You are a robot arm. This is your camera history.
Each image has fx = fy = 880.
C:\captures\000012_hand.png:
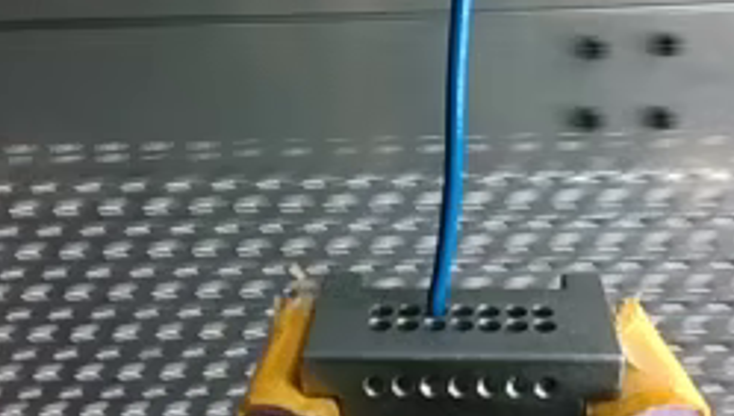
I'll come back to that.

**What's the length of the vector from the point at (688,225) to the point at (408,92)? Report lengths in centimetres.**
13.5

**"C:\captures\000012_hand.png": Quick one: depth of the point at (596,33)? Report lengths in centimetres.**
35.8

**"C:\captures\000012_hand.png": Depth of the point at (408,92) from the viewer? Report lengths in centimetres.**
37.5

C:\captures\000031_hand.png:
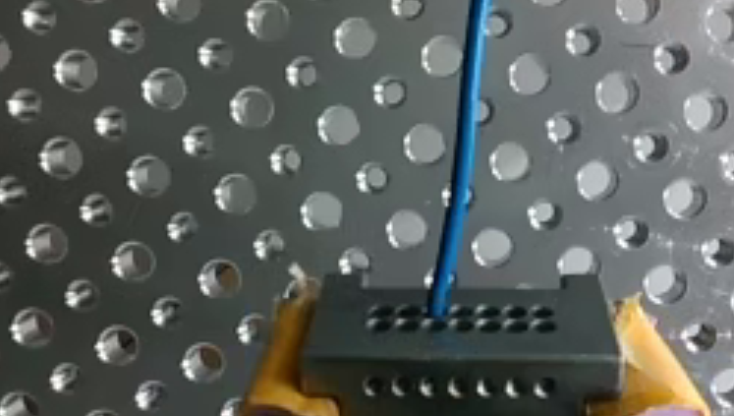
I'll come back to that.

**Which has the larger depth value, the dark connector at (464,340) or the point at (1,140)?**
point at (1,140)

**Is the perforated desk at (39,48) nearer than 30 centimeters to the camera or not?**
Yes.

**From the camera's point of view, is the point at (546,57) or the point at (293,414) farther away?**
point at (546,57)

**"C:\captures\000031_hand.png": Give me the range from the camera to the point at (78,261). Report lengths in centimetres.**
21.1

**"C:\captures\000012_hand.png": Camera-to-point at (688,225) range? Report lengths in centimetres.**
37.6

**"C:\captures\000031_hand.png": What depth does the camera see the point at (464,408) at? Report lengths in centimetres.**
11.6

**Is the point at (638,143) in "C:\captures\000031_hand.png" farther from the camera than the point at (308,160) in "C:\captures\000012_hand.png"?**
No.

